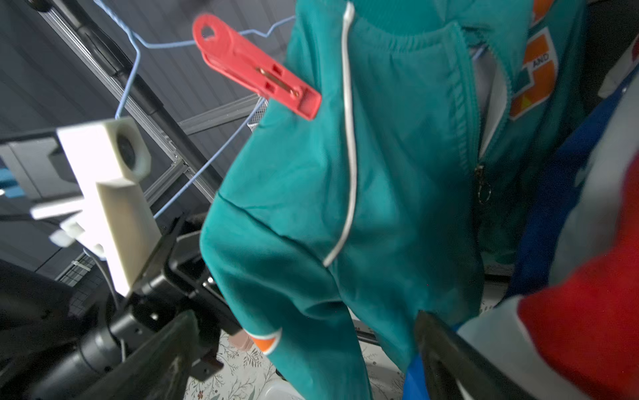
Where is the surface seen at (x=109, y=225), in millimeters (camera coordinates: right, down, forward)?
(-109, 15, 122)

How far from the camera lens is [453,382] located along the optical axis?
0.263 feet

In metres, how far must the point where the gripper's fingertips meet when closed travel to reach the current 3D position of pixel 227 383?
0.65

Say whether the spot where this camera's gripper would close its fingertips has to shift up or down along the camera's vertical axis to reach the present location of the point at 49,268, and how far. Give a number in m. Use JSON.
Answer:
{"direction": "down", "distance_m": 0.094}

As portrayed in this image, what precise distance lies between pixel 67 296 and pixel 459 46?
0.28 metres

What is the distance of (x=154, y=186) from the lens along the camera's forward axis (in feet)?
2.18

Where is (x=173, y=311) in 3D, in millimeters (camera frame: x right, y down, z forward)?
(-86, 68, 142)

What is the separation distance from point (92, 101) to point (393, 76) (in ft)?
2.45

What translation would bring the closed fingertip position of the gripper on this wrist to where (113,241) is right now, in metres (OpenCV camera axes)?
(-0.109, -0.027, 0.029)

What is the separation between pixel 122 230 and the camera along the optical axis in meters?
0.13

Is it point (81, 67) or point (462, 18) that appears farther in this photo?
point (81, 67)

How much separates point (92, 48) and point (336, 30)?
0.33m

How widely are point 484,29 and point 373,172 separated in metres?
0.10

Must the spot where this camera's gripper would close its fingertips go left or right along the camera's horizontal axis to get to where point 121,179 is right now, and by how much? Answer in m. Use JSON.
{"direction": "left", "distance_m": 0.099}

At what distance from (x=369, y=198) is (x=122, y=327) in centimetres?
17.1

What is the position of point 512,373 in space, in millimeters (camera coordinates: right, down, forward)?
(76, 62, 84)

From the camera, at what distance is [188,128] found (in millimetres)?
643

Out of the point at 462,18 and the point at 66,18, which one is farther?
the point at 66,18

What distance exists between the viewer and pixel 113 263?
0.422 ft

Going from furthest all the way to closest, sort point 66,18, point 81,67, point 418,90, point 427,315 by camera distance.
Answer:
point 81,67 → point 66,18 → point 418,90 → point 427,315

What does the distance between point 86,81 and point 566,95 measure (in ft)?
2.83

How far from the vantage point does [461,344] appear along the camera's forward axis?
73 millimetres

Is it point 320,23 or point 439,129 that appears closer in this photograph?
point 320,23

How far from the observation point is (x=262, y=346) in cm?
14.3

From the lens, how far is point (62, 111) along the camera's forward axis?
1.685 ft

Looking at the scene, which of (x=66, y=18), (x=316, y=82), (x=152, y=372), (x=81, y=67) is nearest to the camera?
(x=152, y=372)

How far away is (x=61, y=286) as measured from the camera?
0.14 metres
